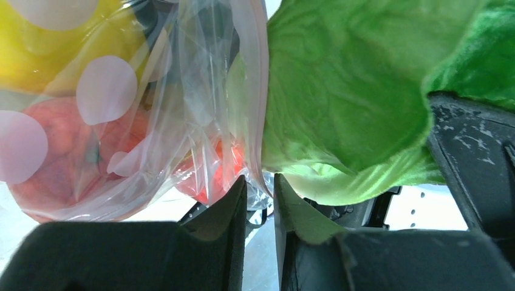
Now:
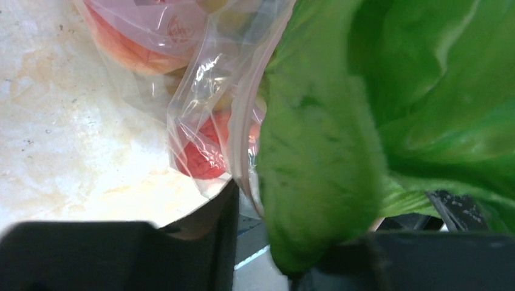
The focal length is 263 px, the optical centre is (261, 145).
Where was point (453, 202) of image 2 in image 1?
moved
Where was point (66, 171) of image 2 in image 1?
out of view
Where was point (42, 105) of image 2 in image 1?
out of view
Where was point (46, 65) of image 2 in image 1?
out of view
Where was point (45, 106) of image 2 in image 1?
out of view
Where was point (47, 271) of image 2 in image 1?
on the gripper
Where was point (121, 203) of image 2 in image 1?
out of view
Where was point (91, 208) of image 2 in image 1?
out of view
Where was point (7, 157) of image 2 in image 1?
out of view
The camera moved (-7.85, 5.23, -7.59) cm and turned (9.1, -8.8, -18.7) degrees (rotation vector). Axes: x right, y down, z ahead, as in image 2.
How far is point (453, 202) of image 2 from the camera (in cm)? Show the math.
In image 1: it moved, so can't triangulate
Estimated depth ≈ 9.7 cm
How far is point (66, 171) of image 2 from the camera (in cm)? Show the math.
In image 1: out of view, so can't triangulate
Estimated depth ≈ 20.4 cm
